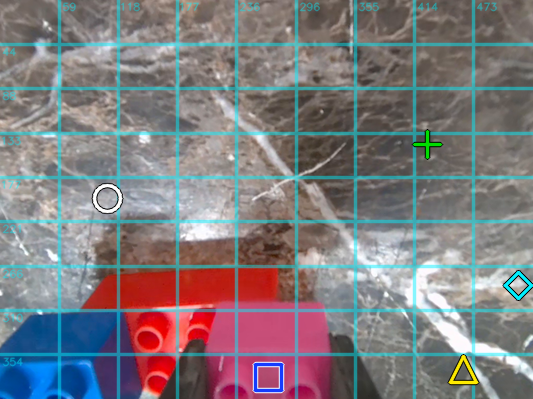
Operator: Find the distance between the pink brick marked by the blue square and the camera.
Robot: 91 millimetres.
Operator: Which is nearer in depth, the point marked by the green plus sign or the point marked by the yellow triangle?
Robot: The point marked by the green plus sign.
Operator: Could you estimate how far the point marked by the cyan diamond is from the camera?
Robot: 127 millimetres.
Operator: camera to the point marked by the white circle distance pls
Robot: 123 millimetres.
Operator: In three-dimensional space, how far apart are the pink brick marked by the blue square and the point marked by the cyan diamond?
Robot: 96 millimetres.
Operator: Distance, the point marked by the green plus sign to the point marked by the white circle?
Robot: 108 millimetres.
